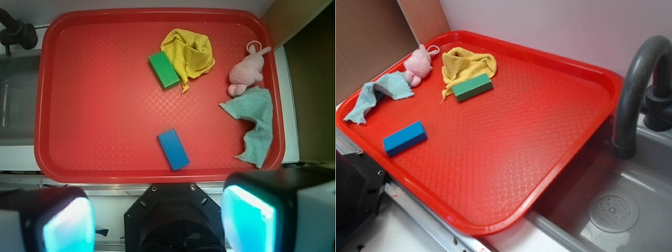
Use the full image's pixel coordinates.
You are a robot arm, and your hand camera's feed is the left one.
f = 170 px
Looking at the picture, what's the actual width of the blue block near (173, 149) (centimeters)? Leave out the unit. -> 3.0
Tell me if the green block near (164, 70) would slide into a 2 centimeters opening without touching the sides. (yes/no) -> No.
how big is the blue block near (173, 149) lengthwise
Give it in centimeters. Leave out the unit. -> 6.3
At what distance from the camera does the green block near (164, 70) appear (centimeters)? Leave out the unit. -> 29.1
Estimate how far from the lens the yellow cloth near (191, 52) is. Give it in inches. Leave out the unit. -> 10.9
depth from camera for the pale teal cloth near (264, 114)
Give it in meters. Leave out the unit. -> 0.273
